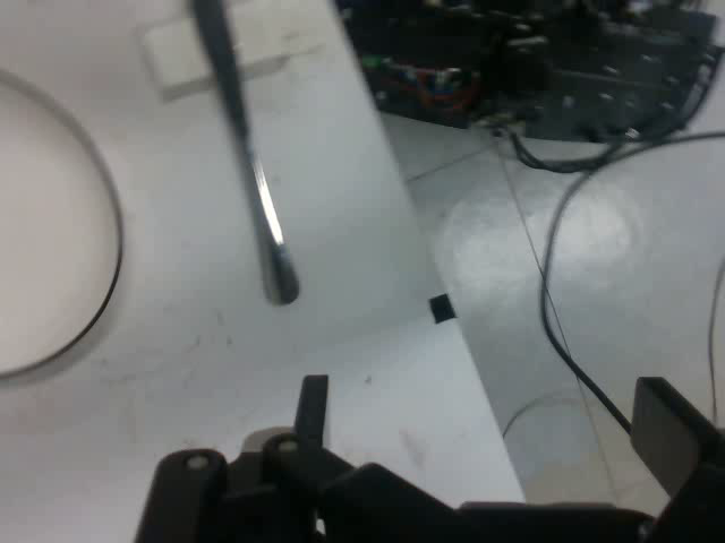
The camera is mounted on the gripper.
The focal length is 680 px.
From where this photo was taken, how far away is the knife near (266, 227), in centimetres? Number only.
41.6
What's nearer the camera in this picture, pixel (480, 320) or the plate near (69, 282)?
plate near (69, 282)
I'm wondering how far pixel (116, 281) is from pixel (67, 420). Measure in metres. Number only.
0.099
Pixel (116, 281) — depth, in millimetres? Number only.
410
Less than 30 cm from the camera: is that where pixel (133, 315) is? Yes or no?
no
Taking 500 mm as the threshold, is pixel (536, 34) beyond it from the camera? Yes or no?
yes
